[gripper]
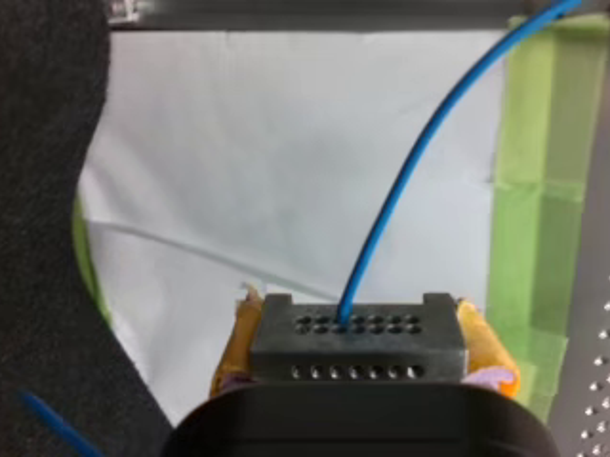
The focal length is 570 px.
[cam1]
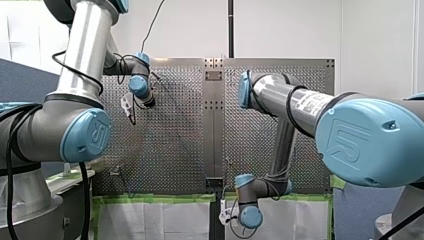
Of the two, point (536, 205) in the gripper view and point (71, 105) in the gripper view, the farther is point (71, 105) in the gripper view.
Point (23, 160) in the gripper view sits 46 cm from the camera.
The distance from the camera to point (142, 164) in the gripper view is 49 cm.
